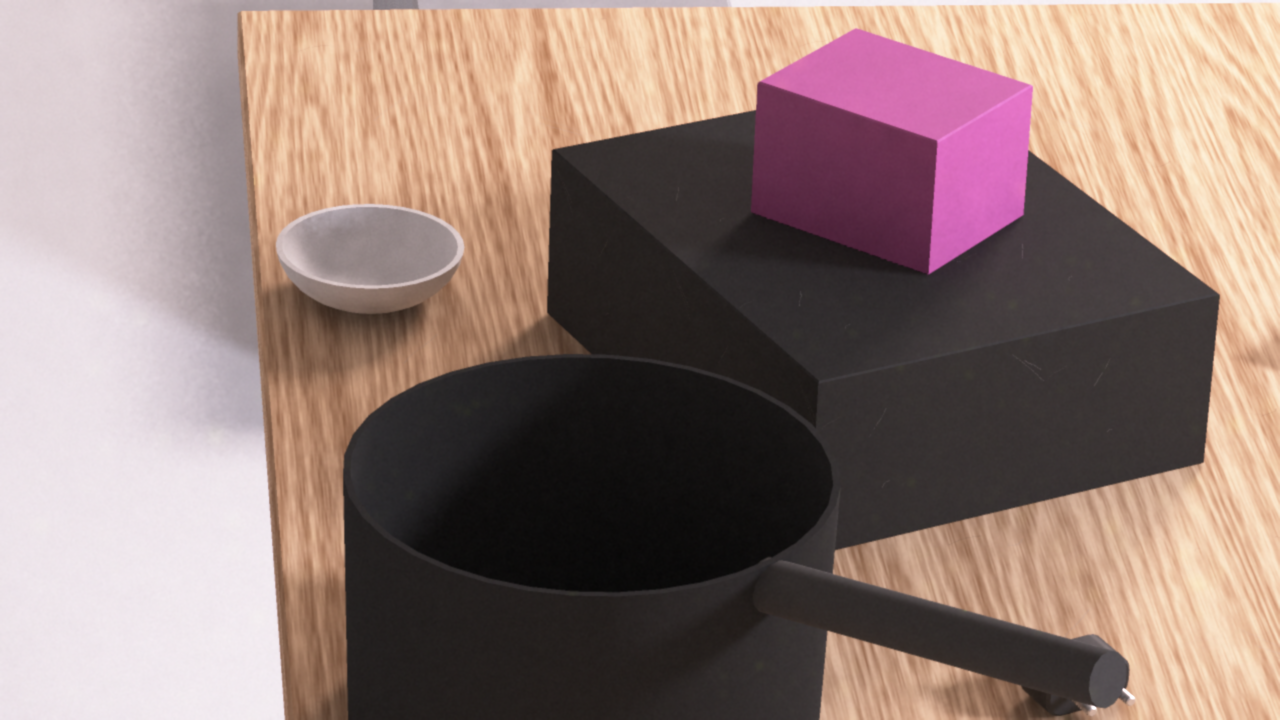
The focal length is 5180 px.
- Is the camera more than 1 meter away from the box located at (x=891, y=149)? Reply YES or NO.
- YES
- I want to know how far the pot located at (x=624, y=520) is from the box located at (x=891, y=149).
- approximately 0.22 meters
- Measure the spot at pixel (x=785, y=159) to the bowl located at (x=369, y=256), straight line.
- approximately 0.25 meters
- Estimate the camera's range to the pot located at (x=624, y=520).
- approximately 2.20 meters
